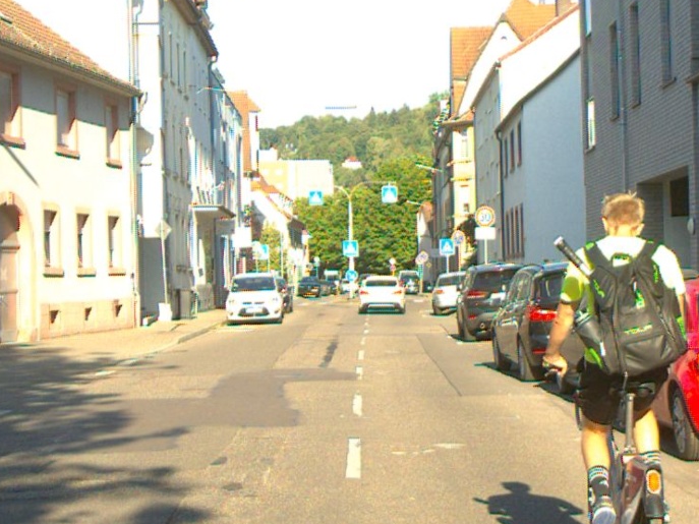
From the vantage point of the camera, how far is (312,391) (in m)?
22.1

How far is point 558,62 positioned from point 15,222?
112 ft

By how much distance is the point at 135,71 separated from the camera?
50.8 m

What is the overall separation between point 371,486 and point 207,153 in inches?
2425

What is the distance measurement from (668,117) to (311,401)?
41.6 ft

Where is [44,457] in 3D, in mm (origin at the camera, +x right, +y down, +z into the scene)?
(-2705, 1652, 14471)

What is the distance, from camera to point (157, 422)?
17512 millimetres

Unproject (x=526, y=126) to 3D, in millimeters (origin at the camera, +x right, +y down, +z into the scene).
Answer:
(6266, -4605, 58695)

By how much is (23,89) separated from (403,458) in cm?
2796

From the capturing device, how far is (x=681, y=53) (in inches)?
1146

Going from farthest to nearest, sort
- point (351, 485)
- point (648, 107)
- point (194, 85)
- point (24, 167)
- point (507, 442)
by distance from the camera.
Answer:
1. point (194, 85)
2. point (24, 167)
3. point (648, 107)
4. point (507, 442)
5. point (351, 485)

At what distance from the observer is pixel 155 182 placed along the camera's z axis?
50.8 m

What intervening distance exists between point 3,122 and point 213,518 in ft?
97.9

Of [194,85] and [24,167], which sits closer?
[24,167]

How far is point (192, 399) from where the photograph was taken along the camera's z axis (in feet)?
68.7

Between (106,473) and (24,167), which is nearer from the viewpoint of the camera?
(106,473)

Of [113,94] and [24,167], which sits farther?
[113,94]

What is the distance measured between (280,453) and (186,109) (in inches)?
2027

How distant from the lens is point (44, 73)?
135 feet

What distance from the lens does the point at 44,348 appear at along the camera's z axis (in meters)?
36.1

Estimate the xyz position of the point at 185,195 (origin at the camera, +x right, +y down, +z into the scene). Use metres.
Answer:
(-6.30, -2.45, 62.99)

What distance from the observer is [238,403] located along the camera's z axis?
65.8ft

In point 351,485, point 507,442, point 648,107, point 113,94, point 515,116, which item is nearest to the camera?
point 351,485
